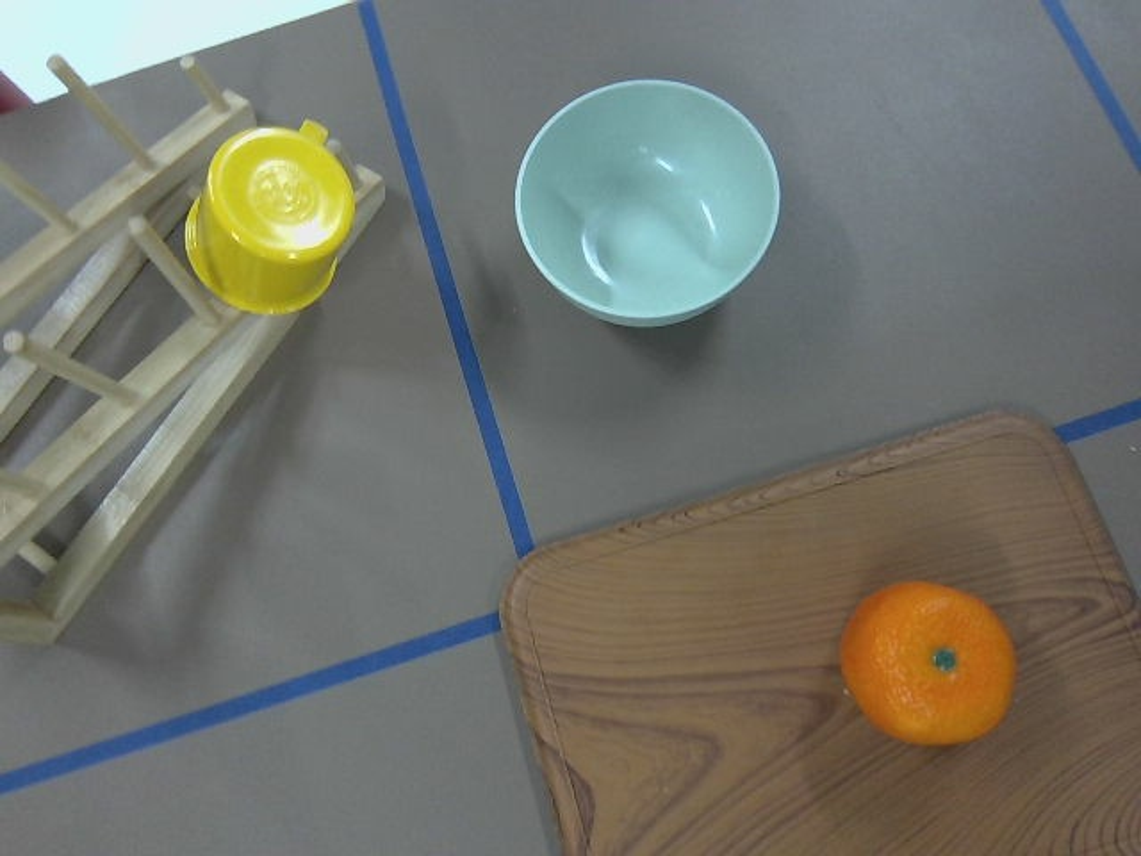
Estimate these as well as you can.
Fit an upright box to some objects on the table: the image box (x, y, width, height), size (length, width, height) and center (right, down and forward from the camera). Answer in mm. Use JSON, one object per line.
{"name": "light green bowl", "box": [515, 80, 264, 246], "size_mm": [129, 129, 53], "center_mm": [42, -116, 455]}

